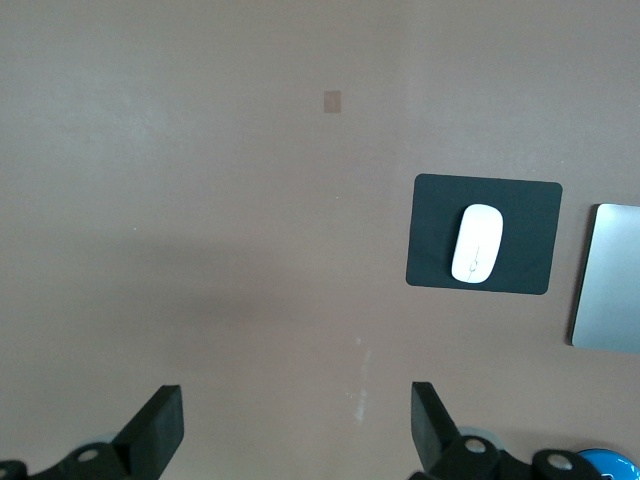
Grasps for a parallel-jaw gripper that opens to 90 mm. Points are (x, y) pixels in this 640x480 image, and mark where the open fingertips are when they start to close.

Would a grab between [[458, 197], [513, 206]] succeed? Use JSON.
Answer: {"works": false, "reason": "slips"}

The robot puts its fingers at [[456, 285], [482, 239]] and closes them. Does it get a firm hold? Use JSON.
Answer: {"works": false, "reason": "finger_hits_object"}

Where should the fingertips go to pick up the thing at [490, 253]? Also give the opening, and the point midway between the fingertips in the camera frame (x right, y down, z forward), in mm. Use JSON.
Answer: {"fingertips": [[448, 237], [501, 248]], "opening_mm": 78, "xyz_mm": [217, -2, 551]}

